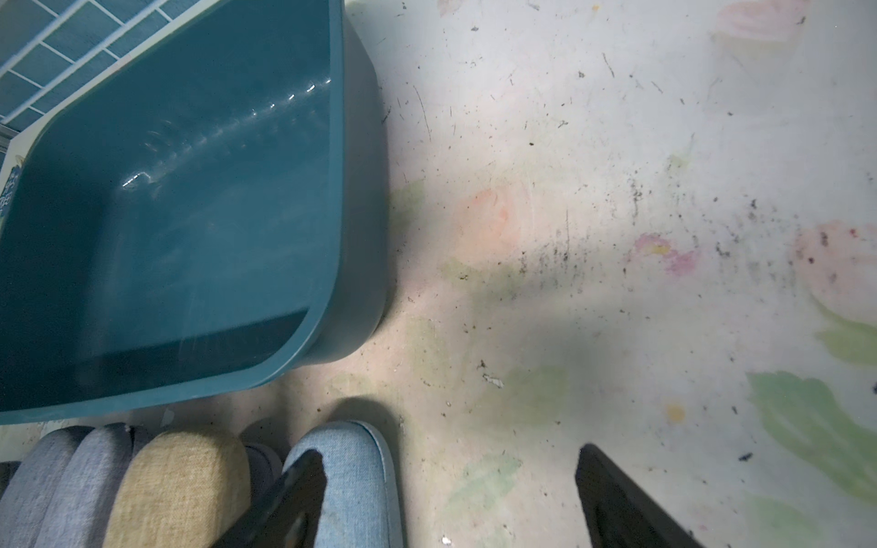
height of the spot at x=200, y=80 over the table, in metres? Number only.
0.045
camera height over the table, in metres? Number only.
0.171
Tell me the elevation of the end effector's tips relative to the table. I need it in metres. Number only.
0.073
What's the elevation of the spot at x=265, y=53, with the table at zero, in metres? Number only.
0.039
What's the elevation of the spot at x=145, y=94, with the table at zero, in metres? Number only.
0.056
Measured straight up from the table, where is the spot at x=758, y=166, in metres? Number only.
0.000
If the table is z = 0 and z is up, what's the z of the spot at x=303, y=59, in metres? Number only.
0.025
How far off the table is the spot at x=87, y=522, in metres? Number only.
0.067
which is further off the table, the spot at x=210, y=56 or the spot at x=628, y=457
spot at x=210, y=56
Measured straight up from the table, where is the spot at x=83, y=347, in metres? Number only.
0.018
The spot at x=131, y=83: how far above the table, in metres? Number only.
0.065
